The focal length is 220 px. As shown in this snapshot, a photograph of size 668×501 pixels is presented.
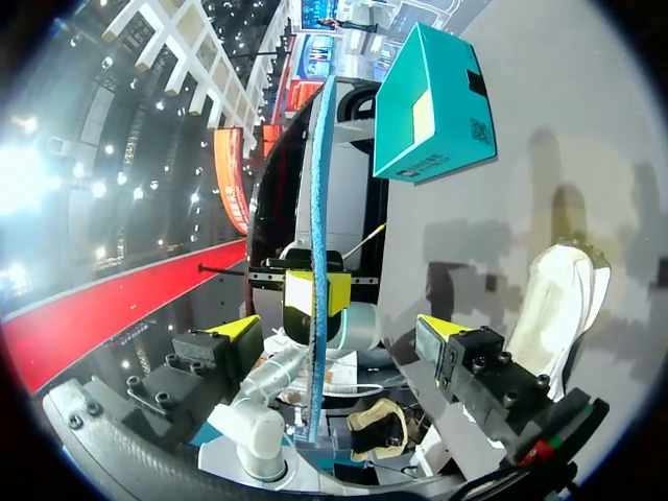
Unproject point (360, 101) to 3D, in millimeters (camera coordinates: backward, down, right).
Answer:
(-2486, -1831, 318)

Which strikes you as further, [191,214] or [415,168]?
[191,214]

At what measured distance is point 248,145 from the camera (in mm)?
6437

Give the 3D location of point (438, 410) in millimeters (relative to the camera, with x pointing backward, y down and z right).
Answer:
(-367, 401, 243)

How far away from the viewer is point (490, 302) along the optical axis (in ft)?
1.019

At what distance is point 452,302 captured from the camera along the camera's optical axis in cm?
42.9

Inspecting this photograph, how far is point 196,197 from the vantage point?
5.770m

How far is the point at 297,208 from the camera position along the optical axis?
2.511m

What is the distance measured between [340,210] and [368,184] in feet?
1.583

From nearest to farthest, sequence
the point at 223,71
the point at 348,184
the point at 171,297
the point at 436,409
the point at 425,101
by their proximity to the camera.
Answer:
1. the point at 436,409
2. the point at 425,101
3. the point at 348,184
4. the point at 171,297
5. the point at 223,71

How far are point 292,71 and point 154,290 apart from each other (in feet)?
26.371

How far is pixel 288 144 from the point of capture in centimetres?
247.9

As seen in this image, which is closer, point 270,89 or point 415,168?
point 415,168

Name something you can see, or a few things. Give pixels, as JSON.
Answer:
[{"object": "insole", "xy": [318, 208]}]

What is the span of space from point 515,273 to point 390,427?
2022mm

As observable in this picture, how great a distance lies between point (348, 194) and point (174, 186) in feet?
17.268

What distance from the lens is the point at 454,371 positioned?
0.067 metres

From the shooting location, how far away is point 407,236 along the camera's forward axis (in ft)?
2.337
